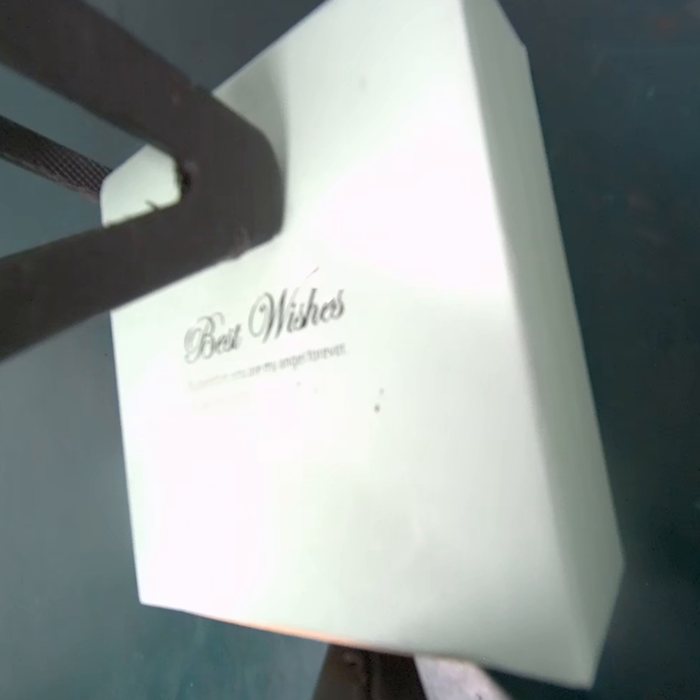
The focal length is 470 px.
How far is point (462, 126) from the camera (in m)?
0.066
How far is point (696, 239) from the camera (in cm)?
7.7
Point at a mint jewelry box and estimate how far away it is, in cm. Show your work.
Location: (365, 383)
Opposite edges: (323, 4), (387, 651)
Span in pixels = √((387 - 323)² + (651 - 4)²) = 650 px
True span ≈ 9.6 cm
Distance from the camera = focal length × true span / span in pixels = 470 × 9.6 / 650 = 6.9 cm
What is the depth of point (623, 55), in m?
0.082
